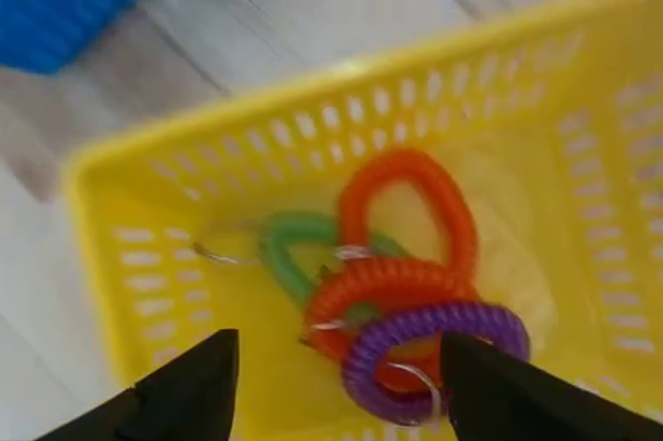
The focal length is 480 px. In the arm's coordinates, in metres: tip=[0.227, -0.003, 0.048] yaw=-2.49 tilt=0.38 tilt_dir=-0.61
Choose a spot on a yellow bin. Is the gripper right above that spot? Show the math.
Yellow bin: pixel (566, 103)
Where the gripper would land: (343, 328)
Gap right in the image ≈ 0.068 m
Gap up in the image ≈ 0.069 m
Image right, in the arm's axes = (cos(yaw), sin(yaw)) = (cos(-2.49), sin(-2.49)) = (-0.795, -0.606)
Image up, in the arm's axes = (-sin(yaw), cos(yaw)) = (0.606, -0.795)
Move = gap right * image right + gap up * image up = 0.068 * (-0.795, -0.606) + 0.069 * (0.606, -0.795) = (-0.012, -0.096) m
Target = tip + move = (0.227, -0.003) + (-0.012, -0.096) = (0.215, -0.099) m
Length of the move = sqrt((-0.012)^2 + (-0.096)^2) = 0.097 m
Lined up (within 0.02 m)? 0.097 >= 0.02, so no
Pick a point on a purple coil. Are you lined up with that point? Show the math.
Purple coil: pixel (475, 318)
Where the gripper would land: (343, 328)
Gap right in the image ≈ 0.036 m
Gap up in the image ≈ 0.004 m
Image right, in the arm's axes = (cos(yaw), sin(yaw)) = (cos(-2.49), sin(-2.49)) = (-0.795, -0.606)
Image up, in the arm's axes = (-sin(yaw), cos(yaw)) = (0.606, -0.795)
Move = gap right * image right + gap up * image up = 0.036 * (-0.795, -0.606) + 0.004 * (0.606, -0.795) = (-0.026, -0.025) m
Target = tip + move = (0.227, -0.003) + (-0.026, -0.025) = (0.201, -0.028) m
Length of the move = sqrt((-0.026)^2 + (-0.025)^2) = 0.036 m
Lined up (within 0.02 m)? 0.036 >= 0.02, so no
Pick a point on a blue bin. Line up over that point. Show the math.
Blue bin: pixel (27, 36)
Where the gripper would land: (343, 328)
Gap right in the image ≈ -0.096 m
Gap up in the image ≈ 0.088 m
Image right, in the arm's axes = (cos(yaw), sin(yaw)) = (cos(-2.49), sin(-2.49)) = (-0.795, -0.606)
Image up, in the arm's axes = (-sin(yaw), cos(yaw)) = (0.606, -0.795)
Move = gap right * image right + gap up * image up = -0.096 * (-0.795, -0.606) + 0.088 * (0.606, -0.795) = (0.130, -0.012) m
Target = tip + move = (0.227, -0.003) + (0.130, -0.012) = (0.357, -0.015) m
Length of the move = sqrt(0.130^2 + (-0.012)^2) = 0.131 m
Already lined up (within 0.02 m)? 0.131 >= 0.02, so no
